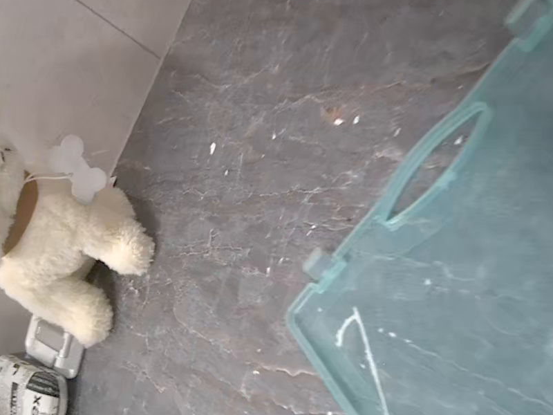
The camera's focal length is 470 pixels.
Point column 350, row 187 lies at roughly 0.320 m from the camera.
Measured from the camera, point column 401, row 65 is 0.323 m away.
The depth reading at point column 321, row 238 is 0.321 m.
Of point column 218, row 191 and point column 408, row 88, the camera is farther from point column 218, row 191.
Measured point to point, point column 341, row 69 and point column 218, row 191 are 0.134 m apart.
